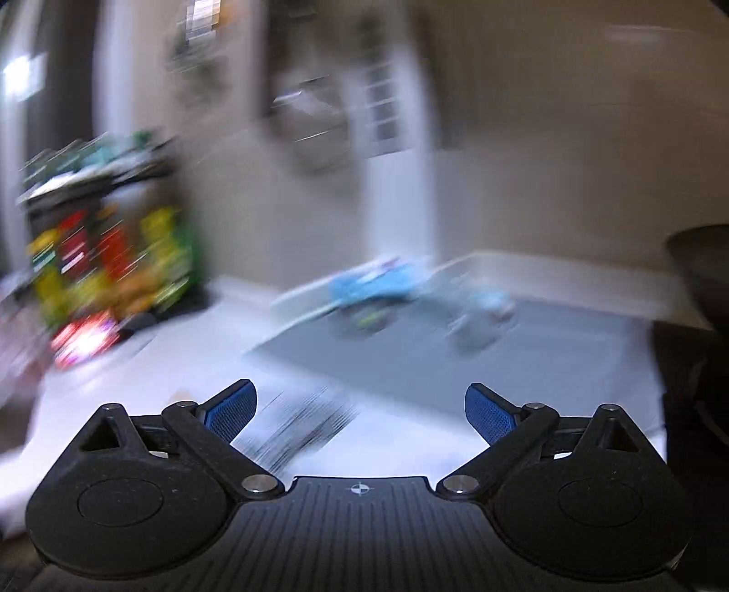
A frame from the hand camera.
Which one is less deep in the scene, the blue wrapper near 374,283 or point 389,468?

Point 389,468 is nearer the lens.

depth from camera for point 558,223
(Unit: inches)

It's about 21.8 in away.

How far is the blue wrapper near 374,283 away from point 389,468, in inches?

Roughly 14.5 in.

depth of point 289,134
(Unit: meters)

It's 0.494 m away.

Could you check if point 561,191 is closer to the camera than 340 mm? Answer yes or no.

No.

